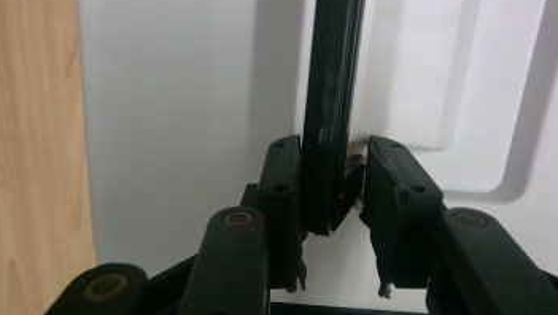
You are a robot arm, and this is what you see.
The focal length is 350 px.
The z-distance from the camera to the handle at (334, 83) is 85 mm.
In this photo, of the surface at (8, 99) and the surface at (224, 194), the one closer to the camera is the surface at (224, 194).
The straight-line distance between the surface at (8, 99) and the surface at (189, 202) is 220 mm.
